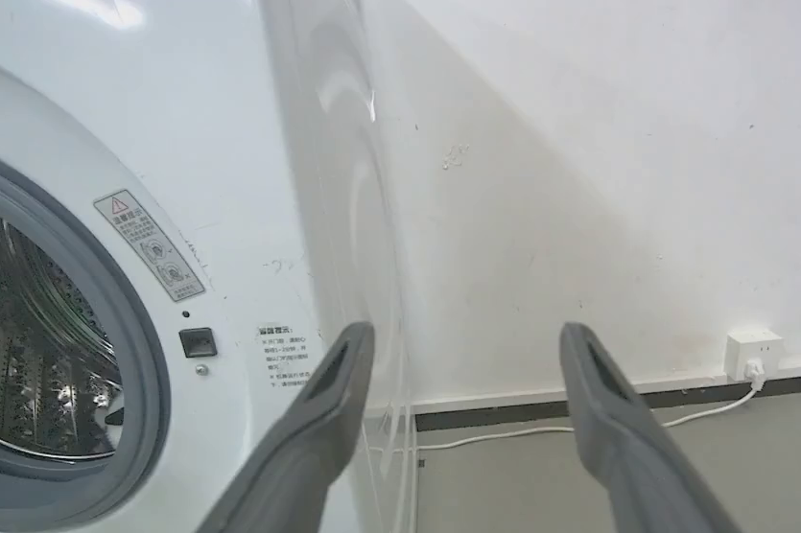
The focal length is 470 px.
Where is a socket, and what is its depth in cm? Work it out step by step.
Location: (749, 341)
Edges: (725, 354), (782, 354)
Size in pixels = 782 - 725 = 57 px
True size ≈ 10.8 cm
Depth = focal length · true size / size in pixels = 470 · 10.8 / 57 = 89.1 cm
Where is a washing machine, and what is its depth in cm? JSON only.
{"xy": [118, 217], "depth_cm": 30.2}
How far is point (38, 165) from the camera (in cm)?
28.9
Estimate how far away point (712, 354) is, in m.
0.948
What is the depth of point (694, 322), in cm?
92.1
